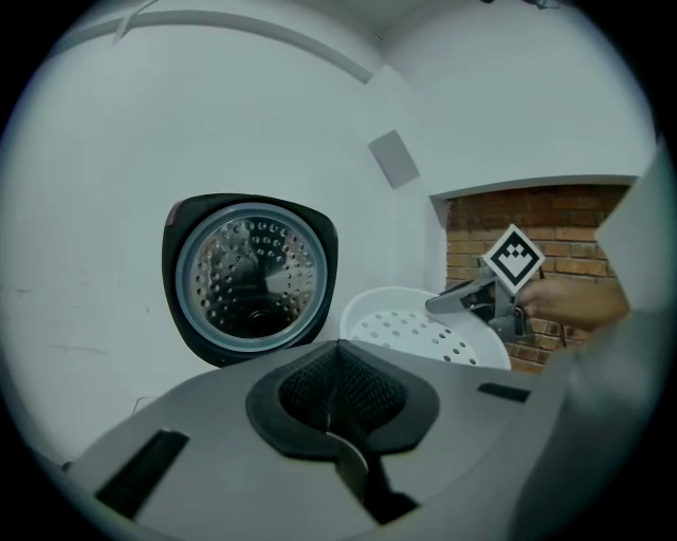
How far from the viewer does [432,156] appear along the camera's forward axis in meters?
0.54

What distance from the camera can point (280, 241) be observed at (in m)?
0.23

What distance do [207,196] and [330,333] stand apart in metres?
0.51

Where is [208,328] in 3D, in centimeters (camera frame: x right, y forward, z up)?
(-18.3, 18.5, -8.9)

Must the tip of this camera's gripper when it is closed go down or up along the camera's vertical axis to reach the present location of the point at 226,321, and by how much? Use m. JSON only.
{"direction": "down", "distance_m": 0.029}

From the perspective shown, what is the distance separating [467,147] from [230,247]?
0.82 metres

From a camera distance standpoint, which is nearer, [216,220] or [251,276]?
[216,220]

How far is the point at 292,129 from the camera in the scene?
398mm

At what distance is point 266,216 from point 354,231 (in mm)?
393

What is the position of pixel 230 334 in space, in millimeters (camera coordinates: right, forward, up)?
(-163, 206, -104)

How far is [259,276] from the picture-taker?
0.742 feet

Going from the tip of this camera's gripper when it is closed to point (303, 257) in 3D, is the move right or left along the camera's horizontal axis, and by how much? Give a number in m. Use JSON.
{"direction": "left", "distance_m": 0.064}

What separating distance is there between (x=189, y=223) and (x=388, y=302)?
0.30 m

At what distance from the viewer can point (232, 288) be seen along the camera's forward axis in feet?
0.67

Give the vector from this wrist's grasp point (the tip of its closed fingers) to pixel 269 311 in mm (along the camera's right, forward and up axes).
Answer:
(-117, 132, -20)

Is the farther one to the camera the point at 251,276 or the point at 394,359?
the point at 251,276

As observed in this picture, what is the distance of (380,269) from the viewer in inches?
25.51

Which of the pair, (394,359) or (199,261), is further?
(199,261)

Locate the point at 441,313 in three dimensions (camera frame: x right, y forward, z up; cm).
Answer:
(17.3, 23.0, -7.8)

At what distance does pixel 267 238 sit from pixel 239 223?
1.74 inches

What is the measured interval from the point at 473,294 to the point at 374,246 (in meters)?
0.46

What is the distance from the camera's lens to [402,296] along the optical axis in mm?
260

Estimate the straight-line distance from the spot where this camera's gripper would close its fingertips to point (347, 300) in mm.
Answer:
456

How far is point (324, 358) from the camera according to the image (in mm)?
90

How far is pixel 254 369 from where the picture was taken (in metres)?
0.07

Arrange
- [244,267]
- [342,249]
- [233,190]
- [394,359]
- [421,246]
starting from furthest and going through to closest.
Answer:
1. [421,246]
2. [342,249]
3. [233,190]
4. [244,267]
5. [394,359]

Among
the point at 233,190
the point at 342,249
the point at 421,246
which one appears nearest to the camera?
the point at 233,190
